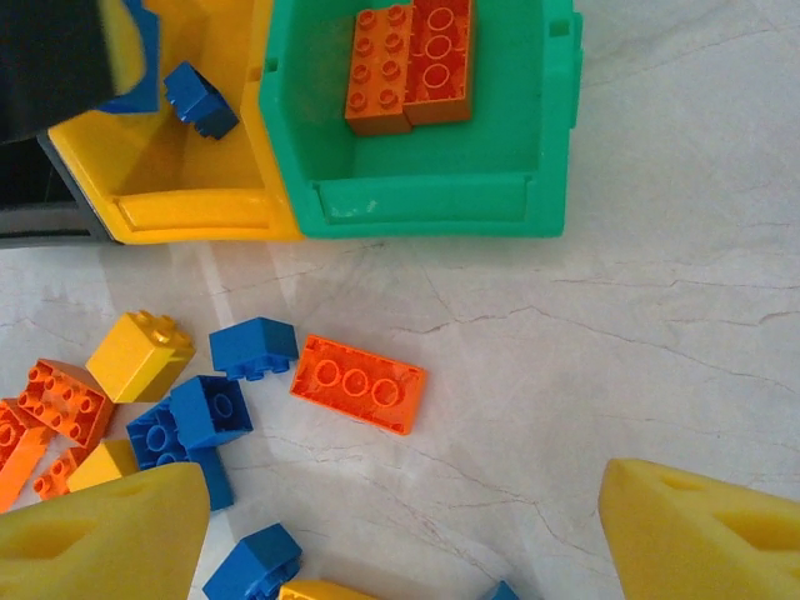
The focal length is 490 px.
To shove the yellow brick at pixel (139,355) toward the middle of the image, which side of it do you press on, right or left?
left
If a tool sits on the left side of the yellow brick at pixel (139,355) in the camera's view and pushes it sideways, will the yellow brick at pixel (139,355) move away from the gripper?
no
